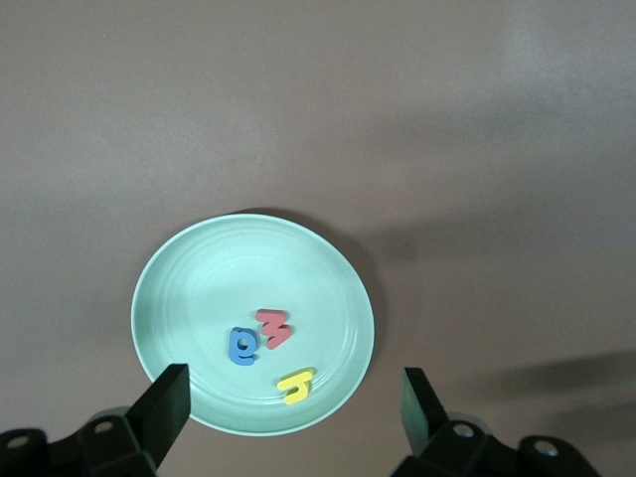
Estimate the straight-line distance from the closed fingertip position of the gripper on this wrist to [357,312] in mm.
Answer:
161

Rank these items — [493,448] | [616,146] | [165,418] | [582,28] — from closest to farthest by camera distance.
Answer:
[493,448]
[165,418]
[582,28]
[616,146]

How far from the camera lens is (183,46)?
28.5 centimetres

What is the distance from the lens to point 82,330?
1.130ft

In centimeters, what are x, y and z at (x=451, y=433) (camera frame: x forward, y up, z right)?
(10.5, -5.3, 3.6)

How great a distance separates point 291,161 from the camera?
0.306 metres

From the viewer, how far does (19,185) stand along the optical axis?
12.30 inches

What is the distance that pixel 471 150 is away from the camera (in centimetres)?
30.3

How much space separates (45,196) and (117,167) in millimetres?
68

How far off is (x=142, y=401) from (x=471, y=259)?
0.277 meters

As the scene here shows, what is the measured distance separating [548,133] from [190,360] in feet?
1.161

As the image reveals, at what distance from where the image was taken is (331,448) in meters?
0.375

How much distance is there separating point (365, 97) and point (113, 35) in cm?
19.3

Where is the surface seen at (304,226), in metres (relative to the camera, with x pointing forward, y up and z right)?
(0.319, 0.014, -0.014)

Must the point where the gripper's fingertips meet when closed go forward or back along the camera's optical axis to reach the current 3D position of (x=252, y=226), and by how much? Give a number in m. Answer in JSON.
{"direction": "forward", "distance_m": 0.140}

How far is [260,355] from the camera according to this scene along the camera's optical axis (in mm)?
344

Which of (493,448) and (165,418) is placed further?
(165,418)

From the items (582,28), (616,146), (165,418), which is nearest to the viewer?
(165,418)

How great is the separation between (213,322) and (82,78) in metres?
0.219

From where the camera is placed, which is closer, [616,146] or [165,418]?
[165,418]

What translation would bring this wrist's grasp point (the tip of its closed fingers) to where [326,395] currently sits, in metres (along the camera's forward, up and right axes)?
(0.176, -0.072, 0.015)

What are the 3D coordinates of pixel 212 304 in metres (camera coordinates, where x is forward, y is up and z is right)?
(0.333, -0.053, -0.094)

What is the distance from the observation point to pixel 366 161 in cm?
30.5

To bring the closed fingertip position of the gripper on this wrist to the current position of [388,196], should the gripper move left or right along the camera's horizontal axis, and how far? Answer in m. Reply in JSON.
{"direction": "right", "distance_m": 0.065}

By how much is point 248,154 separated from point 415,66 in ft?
0.472

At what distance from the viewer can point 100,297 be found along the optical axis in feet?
1.104

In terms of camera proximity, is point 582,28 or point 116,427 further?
point 582,28
